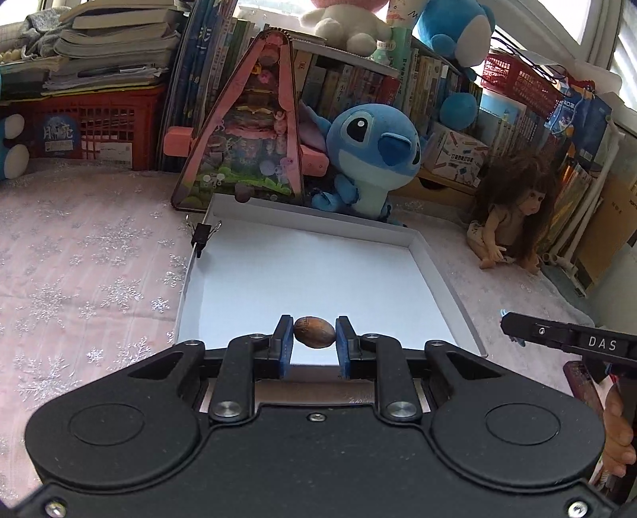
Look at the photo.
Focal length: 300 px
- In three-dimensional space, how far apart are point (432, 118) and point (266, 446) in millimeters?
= 600
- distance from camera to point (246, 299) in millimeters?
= 278
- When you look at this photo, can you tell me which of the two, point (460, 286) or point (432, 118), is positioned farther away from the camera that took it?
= point (432, 118)
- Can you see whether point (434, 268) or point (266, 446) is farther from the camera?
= point (434, 268)
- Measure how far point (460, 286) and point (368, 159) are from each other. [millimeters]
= 232
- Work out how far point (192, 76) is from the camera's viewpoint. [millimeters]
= 345
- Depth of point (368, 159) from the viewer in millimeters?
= 370
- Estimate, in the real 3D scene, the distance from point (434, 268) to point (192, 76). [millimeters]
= 435
